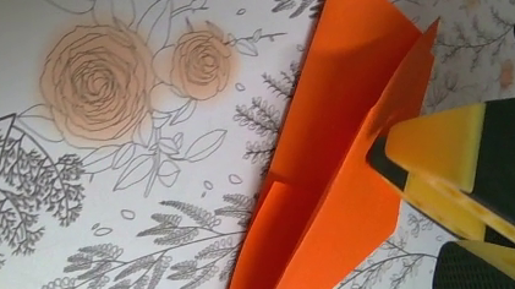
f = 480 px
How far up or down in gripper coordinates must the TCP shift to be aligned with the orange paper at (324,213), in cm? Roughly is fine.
Move 7 cm down.
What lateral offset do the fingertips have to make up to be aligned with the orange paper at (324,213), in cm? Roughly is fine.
Maybe 6 cm to the right.
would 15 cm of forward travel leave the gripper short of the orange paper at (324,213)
no
